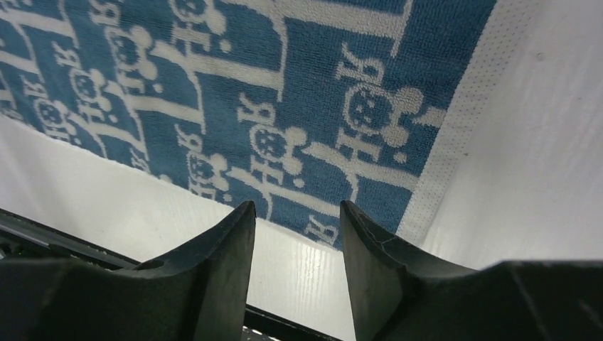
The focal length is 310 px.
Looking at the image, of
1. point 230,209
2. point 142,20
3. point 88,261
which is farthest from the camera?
point 88,261

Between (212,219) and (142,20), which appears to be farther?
(212,219)

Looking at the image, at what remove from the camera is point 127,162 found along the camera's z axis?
0.266m

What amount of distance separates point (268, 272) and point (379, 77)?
0.624 feet

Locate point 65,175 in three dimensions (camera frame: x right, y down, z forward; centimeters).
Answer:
(-24.7, 0.4, 32.1)

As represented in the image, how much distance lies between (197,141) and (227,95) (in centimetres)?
5.0

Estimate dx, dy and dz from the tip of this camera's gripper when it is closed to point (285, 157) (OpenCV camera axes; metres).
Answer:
(-0.008, -0.026, 0.047)

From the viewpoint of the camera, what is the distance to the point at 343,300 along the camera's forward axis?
248 mm

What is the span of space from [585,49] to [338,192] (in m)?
0.130

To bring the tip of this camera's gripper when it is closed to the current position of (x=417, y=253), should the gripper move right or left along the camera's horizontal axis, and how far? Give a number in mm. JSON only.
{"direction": "right", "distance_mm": 34}

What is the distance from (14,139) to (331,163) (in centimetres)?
35.3

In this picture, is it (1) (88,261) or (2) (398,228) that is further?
(1) (88,261)

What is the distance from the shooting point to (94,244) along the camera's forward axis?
0.384m

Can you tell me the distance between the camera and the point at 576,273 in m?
0.034

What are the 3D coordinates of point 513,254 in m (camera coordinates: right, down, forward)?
(0.120, 0.047, 0.171)

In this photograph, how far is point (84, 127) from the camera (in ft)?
0.867

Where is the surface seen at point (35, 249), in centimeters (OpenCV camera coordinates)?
(-39.7, 11.6, 45.7)

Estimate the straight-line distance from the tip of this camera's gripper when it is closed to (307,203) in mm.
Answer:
61

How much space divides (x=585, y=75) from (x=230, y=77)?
0.167 m

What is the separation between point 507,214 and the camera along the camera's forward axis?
0.161 m

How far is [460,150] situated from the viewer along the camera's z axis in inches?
6.03

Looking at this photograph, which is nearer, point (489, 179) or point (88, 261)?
point (489, 179)

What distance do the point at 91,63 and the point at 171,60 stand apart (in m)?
0.077

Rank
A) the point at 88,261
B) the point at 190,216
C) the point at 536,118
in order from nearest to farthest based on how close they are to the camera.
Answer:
1. the point at 536,118
2. the point at 190,216
3. the point at 88,261

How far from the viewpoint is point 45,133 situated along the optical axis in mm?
293

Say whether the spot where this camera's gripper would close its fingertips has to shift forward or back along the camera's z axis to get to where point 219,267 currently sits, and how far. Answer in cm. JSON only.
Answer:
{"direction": "back", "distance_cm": 6.8}

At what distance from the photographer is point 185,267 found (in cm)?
7.0
